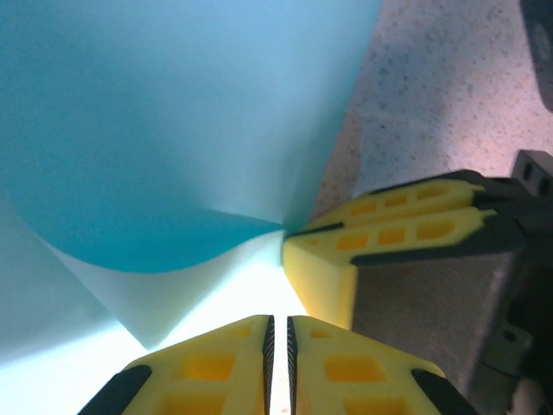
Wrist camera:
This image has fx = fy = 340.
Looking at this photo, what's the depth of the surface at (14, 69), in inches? 2.4 inches
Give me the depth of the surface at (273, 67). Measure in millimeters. 94 millimeters
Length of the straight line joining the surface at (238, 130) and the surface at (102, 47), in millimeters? 38 millimeters
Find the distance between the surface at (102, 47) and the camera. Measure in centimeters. 6.9 centimeters
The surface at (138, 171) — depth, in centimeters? 8.2 centimeters
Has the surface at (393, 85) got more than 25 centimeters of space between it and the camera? No
